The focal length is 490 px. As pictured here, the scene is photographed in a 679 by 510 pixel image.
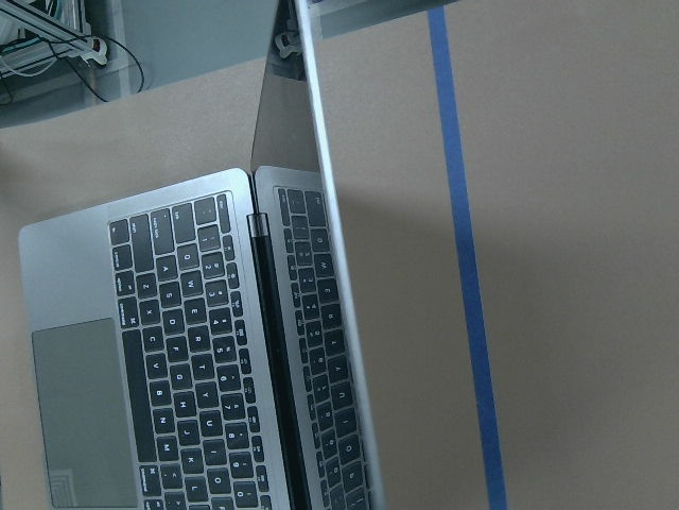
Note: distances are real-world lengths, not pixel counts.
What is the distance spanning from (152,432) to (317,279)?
161mm

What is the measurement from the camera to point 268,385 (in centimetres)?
31.6

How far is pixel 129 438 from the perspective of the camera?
0.36 meters

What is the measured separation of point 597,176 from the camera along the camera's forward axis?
0.27 meters

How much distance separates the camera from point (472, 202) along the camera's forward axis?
295 millimetres

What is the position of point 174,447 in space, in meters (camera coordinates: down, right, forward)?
(0.132, -0.115, 0.342)

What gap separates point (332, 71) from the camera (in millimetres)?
326

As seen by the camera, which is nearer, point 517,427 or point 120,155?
point 517,427

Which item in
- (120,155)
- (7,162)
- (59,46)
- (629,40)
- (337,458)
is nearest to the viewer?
(629,40)

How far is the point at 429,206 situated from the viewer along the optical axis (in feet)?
0.99

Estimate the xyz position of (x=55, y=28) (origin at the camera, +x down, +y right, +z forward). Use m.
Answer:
(-0.607, -0.753, 1.299)

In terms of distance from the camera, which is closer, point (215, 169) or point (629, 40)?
point (629, 40)

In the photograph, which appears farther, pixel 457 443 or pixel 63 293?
pixel 63 293

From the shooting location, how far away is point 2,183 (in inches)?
16.41

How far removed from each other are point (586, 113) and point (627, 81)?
2.6cm

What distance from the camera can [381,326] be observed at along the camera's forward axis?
12.29 inches

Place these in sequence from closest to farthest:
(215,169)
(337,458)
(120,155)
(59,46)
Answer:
(337,458), (215,169), (120,155), (59,46)

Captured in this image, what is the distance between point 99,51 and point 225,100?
4.325 ft

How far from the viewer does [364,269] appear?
316 millimetres

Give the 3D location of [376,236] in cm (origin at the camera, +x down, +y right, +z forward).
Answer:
(-1.3, 2.3, 31.4)

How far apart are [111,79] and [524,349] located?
1.49m

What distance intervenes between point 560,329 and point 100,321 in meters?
0.32

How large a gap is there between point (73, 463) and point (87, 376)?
0.228ft
